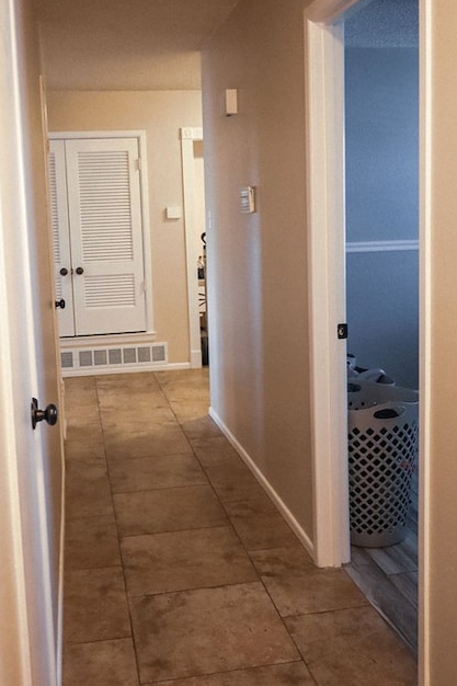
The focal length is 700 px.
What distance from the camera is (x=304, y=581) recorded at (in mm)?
2744

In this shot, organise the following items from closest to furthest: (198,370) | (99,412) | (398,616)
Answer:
(398,616), (99,412), (198,370)

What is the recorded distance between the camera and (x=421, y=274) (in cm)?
181

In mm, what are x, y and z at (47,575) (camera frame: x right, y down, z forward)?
(-501, 641, 1968)

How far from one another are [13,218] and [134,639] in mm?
1560

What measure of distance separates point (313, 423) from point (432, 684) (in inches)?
39.1

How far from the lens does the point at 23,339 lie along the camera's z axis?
1566mm

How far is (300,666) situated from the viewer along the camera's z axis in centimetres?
225

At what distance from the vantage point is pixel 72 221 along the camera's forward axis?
19.5 feet

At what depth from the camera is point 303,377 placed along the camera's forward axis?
9.43 feet

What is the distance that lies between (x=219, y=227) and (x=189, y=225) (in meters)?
1.99

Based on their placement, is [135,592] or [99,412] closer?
[135,592]

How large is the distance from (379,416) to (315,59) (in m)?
1.42

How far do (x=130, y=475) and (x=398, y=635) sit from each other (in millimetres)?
1855

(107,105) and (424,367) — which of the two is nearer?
(424,367)

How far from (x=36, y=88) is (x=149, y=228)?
3.08 metres

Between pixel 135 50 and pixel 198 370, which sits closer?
pixel 135 50

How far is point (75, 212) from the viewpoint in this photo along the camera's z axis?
19.5 feet

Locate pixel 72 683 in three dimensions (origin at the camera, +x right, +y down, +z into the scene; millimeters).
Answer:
(-476, 1033, 2195)

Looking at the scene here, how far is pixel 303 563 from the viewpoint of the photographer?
287 cm

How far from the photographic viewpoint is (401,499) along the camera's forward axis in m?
3.00

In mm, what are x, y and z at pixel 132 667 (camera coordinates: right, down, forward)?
(-306, 1017, 2271)

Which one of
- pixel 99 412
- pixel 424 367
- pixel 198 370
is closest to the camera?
pixel 424 367
